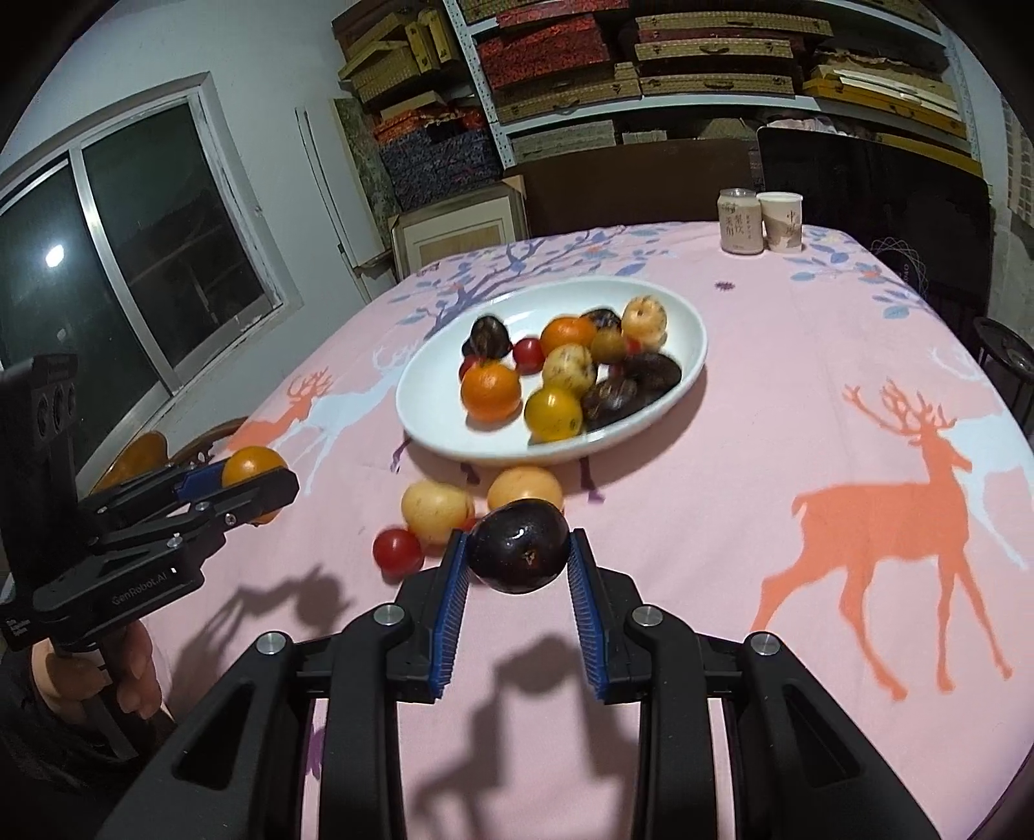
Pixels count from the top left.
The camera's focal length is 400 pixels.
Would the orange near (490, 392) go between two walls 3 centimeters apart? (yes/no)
no
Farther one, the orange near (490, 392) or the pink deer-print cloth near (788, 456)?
The orange is deeper.
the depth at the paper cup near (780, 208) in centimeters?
38.6 centimeters.
